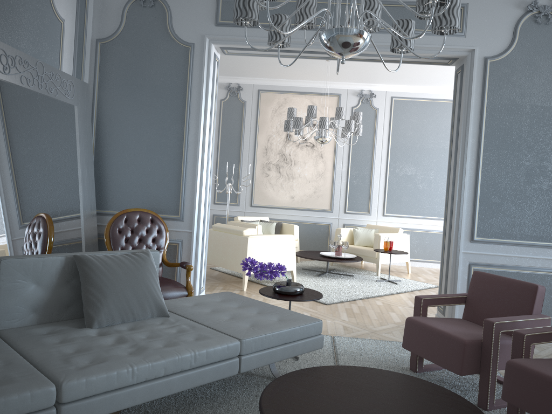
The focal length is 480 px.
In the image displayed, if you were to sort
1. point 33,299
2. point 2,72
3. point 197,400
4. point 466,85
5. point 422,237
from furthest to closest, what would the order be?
point 422,237, point 466,85, point 2,72, point 197,400, point 33,299

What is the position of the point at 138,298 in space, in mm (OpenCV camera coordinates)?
(-664, 485, 2313)

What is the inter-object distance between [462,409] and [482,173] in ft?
7.49

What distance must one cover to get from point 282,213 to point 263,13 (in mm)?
4049

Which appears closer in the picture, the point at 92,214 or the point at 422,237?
the point at 92,214

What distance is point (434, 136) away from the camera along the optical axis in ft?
23.9

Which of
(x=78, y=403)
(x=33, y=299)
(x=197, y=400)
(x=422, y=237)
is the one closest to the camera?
(x=78, y=403)

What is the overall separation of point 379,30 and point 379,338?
218cm

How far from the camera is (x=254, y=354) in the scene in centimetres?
220

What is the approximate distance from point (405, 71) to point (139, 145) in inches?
159

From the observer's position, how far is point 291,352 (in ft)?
7.84

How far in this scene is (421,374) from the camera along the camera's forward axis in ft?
9.32

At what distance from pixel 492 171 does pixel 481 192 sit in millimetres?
187

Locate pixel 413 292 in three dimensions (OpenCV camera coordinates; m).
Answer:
(1.53, 1.05, 5.32)

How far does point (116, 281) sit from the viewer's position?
226cm

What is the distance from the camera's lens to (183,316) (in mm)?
2466

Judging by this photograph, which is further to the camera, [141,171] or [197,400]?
[141,171]

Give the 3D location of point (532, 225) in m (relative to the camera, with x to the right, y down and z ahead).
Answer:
(1.99, 0.20, 3.69)

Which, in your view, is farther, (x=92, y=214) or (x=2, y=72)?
(x=92, y=214)

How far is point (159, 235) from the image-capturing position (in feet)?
12.3

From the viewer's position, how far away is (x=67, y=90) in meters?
3.48

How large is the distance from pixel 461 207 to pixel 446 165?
378 cm

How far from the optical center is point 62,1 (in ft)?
11.3
